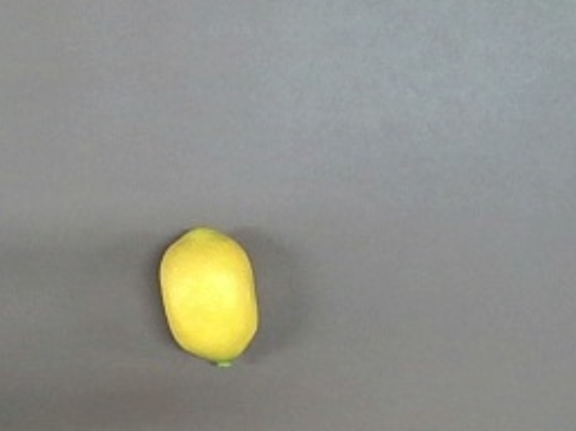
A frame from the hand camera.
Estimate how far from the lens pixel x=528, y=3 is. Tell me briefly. From where the picture was taken, pixel x=528, y=3 is about 56.6 centimetres away.
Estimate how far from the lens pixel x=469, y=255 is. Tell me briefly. From where the picture was taken, pixel x=469, y=255 is about 58.0 centimetres away.
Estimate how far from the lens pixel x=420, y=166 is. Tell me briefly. From where the picture was taken, pixel x=420, y=166 is about 57.5 centimetres away.
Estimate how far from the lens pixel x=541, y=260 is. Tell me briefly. From where the picture was taken, pixel x=541, y=260 is about 58.0 centimetres away.
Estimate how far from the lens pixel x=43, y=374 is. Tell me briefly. From where the picture was taken, pixel x=43, y=374 is about 58.6 centimetres away.
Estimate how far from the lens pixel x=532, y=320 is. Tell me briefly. From where the picture was taken, pixel x=532, y=320 is about 58.3 centimetres away.
